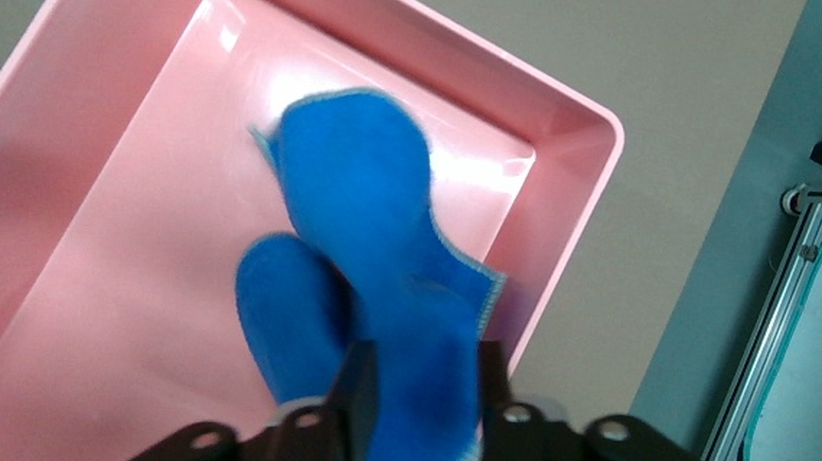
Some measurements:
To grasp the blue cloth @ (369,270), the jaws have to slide left.
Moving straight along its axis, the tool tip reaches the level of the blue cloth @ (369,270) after 7.7 cm.
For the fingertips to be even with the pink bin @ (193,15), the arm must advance 17.2 cm.
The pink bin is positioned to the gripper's left.
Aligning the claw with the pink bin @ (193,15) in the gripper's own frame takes 14.3 cm left and 12.7 cm up.
